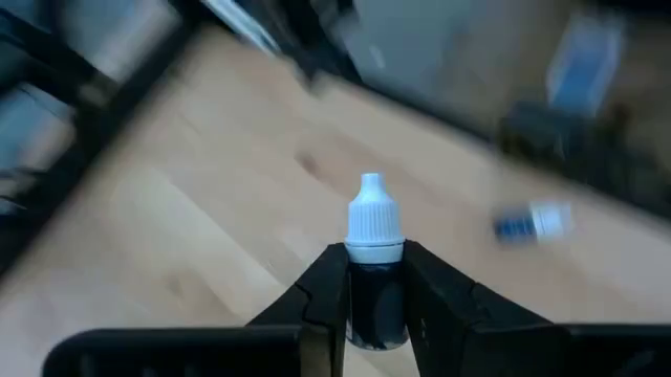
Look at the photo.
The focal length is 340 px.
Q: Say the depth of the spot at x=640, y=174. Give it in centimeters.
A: Roughly 21.8 cm.
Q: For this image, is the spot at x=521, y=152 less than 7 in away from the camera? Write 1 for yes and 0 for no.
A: 0
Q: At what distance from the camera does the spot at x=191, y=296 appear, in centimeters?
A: Roughly 30.3 cm.
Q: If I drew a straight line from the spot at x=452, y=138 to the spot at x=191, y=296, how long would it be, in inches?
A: Roughly 10.4 in.
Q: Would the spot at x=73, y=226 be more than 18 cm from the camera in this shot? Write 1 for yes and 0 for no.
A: 1
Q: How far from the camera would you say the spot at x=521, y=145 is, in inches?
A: Roughly 9.5 in.
